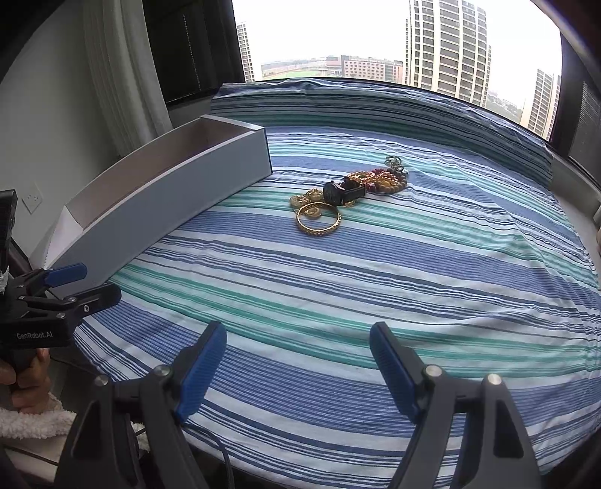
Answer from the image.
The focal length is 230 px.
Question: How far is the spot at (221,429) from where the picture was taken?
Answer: 17.1 centimeters

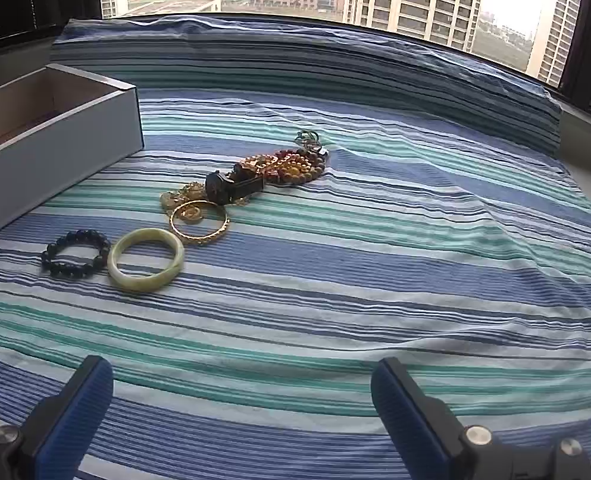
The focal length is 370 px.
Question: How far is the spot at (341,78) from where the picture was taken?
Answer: 68.3 centimeters

